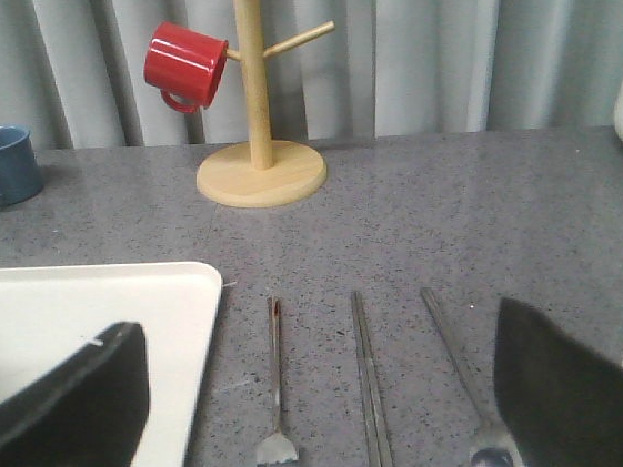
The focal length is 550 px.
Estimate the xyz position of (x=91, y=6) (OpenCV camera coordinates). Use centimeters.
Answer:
(-26.3, -27.2, 64.9)

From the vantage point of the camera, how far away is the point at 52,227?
55.6cm

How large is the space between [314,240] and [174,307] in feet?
0.47

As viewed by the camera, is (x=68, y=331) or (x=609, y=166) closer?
(x=68, y=331)

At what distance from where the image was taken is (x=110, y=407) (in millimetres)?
98

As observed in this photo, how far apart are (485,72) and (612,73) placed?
162 millimetres

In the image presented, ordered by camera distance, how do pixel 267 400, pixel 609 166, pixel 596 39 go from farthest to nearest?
pixel 596 39 > pixel 609 166 > pixel 267 400

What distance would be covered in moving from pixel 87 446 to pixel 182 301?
0.37 m

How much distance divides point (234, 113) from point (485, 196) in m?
0.34

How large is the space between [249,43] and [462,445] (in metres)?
0.41

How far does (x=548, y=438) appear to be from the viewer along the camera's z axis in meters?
0.10

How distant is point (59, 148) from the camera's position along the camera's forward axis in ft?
2.41

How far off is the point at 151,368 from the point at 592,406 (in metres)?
0.35

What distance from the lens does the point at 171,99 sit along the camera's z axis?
597 millimetres

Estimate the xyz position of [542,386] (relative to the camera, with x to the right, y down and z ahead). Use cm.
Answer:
(4.0, 2.6, 9.7)

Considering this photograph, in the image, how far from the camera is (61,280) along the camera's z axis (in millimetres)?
477

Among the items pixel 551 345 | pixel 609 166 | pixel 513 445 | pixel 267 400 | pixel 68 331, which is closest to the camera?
pixel 551 345

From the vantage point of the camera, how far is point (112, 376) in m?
0.10

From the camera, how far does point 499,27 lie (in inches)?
25.80

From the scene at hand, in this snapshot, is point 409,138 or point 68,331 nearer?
point 68,331

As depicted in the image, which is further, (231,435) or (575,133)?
(575,133)

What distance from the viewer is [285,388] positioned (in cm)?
37.4

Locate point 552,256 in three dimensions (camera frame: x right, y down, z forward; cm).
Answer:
(20.9, 2.0, 47.8)
